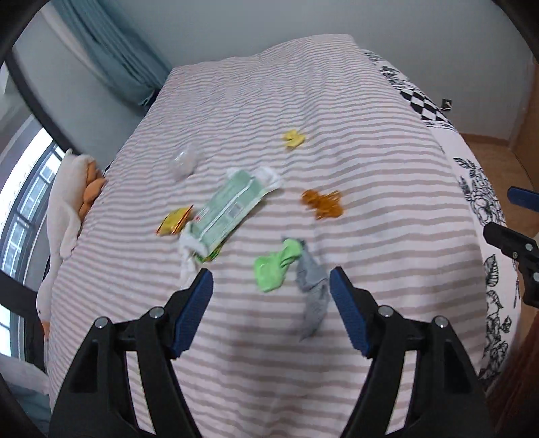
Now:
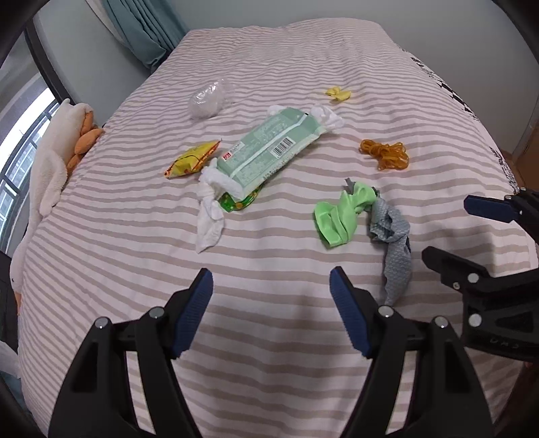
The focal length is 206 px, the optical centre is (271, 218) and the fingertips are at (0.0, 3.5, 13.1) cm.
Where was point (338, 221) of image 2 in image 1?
[270, 272]
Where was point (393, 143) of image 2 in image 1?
[331, 192]
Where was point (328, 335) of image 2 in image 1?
[264, 353]
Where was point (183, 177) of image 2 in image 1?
[170, 235]
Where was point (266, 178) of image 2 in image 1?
[224, 237]
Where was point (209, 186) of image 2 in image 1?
[184, 248]
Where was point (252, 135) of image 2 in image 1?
[214, 199]
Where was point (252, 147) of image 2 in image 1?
[213, 212]
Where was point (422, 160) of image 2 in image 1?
[357, 206]
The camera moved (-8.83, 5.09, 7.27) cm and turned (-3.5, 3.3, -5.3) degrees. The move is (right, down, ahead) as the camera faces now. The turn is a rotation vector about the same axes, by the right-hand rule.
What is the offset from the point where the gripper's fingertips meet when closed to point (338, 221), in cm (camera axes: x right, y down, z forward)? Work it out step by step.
Same point in image 1: (270, 272)
Lens distortion: small
With the camera's turn undone = (270, 272) rotated by (3.5, -3.3, 5.3) degrees = (254, 258)
Shift in x = 254 − 338 = -84 px
Pixels from centre = 254 − 271 = -17 px
Depth = (focal length × move right − pixels from centre × move ahead) / shift = (206 × (-8.83) − (-17) × 7.27) / (-84) = (-1818.98 − (-123.59)) / (-84) = -1695.39 / (-84) = 20.2 cm
Right of the camera = (x − centre x) × depth / focal length = (338 − 271) × 20.2 / 206 = 6.6 cm
Down from the camera = (y − centre y) × depth / focal length = (221 − 218) × 20.2 / 206 = 0.3 cm
Offset = (right, down, depth) − fingertips = (6.6, 0.3, 20.2) − (0.0, 3.5, 13.1) = (6.6, -3.2, 7.1) cm
Between the fingers? no
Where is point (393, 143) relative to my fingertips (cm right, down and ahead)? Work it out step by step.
Same point in image 1: (331, 192)
Lens distortion: too large to triangulate
Depth ≈ 24.0 cm
Right of the camera ≈ 17.3 cm
Down from the camera ≈ -10.5 cm
Offset = (right, down, depth) − fingertips = (17.3, -10.5, 24.0) − (0.0, 3.5, 13.1) = (17.3, -14.0, 10.9) cm
Between the fingers? no
